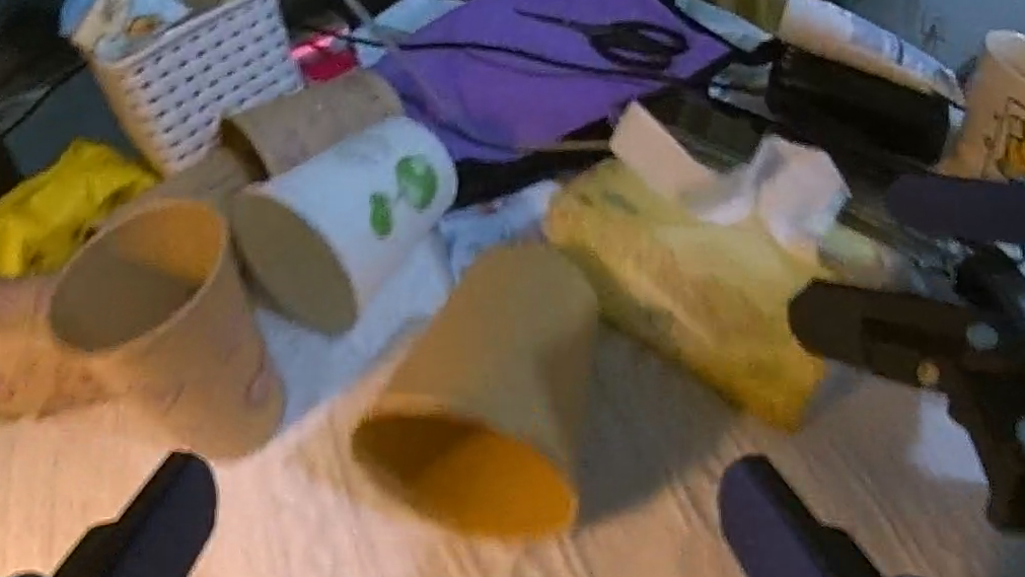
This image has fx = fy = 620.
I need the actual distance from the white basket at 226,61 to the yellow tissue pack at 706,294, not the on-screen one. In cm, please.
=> That's roughly 25.7 centimeters.
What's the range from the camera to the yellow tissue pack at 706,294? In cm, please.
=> I'd estimate 19.6 centimeters.
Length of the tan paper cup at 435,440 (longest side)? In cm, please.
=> Around 9.2 centimeters, longest side.
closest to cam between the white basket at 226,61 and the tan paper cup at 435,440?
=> Going with the tan paper cup.
